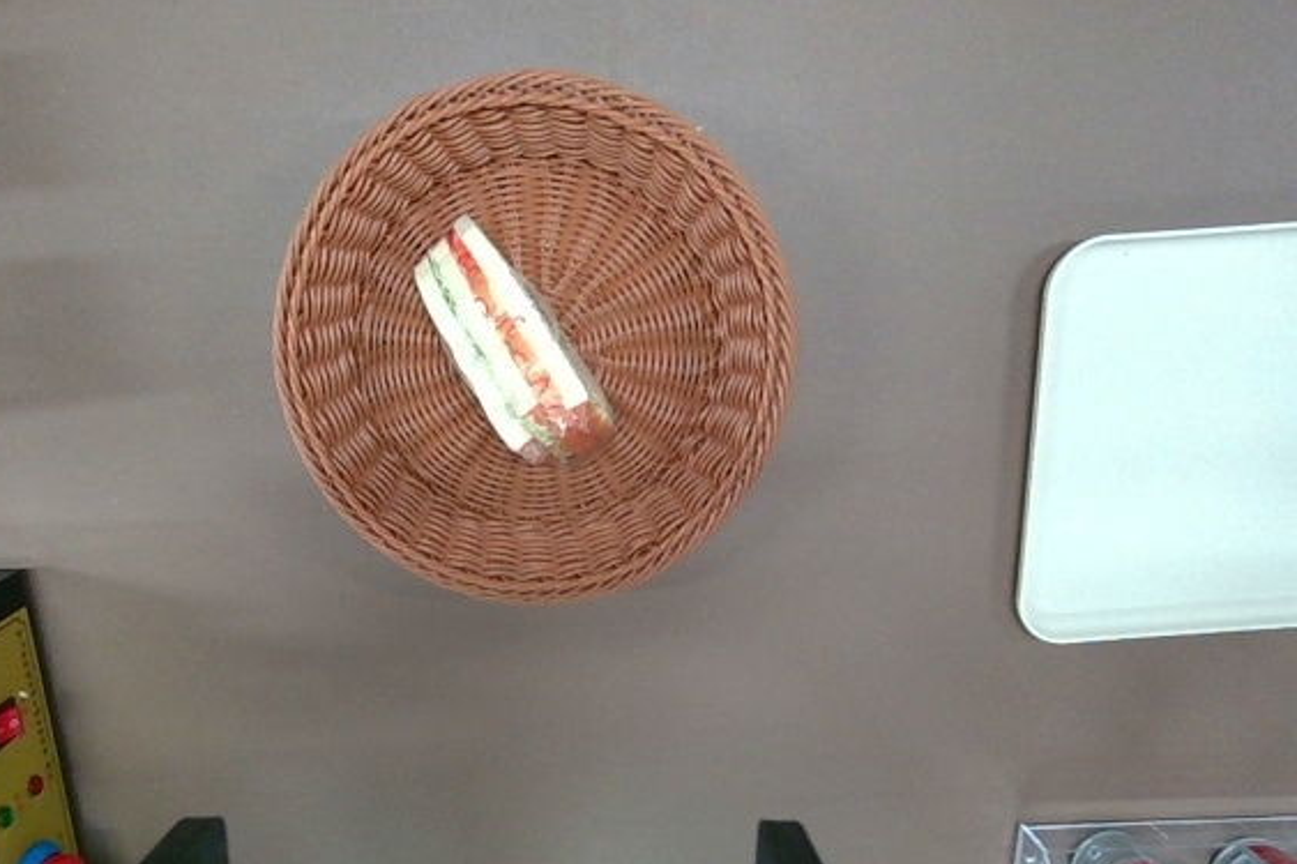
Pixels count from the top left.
[request] Toward the tray near <1162, 489>, how far does the basket near <602, 194> need to go in each camera direction: left/right, up/down, forward/back? I need it in centimeters.
[reply] Right: 37.2 cm; down: 16.5 cm; forward: 7.1 cm
[request] Is the basket near <602, 194> thinner than 50 cm in width? (Y/N)
[reply] Y
